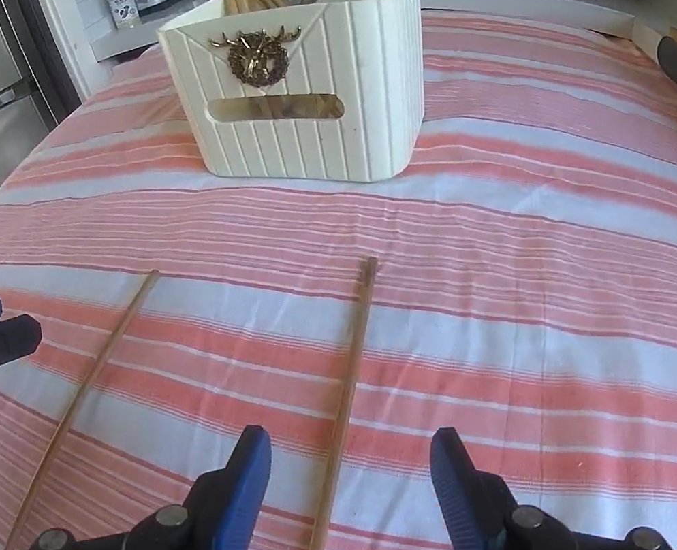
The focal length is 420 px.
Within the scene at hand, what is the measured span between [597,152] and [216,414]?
31.6 centimetres

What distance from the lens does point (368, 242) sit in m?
0.23

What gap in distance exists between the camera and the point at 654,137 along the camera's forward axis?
11.26 inches

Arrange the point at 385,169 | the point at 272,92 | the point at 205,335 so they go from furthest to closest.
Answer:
1. the point at 385,169
2. the point at 272,92
3. the point at 205,335

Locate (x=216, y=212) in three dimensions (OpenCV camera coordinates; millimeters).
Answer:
(-81, -43, 269)

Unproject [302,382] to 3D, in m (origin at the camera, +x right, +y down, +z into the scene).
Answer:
(-0.017, 0.048, 0.183)

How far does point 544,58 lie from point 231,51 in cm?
37.8

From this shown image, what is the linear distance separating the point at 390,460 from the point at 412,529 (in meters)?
0.03

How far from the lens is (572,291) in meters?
0.20

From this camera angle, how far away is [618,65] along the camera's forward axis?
0.40 meters

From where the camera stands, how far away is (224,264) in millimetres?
238

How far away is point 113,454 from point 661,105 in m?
0.57

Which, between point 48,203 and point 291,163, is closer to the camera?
point 291,163

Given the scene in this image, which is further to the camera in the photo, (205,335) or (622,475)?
(205,335)

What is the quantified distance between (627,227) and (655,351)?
91 millimetres

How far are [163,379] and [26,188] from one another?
360 mm

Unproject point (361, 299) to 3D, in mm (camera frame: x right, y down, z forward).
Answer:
(11, 12, 209)

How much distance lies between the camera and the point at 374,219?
246 mm

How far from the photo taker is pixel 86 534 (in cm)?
14.0

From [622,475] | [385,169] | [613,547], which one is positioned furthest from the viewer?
[385,169]

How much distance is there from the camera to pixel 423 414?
0.17 meters

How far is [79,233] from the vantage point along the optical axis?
289mm
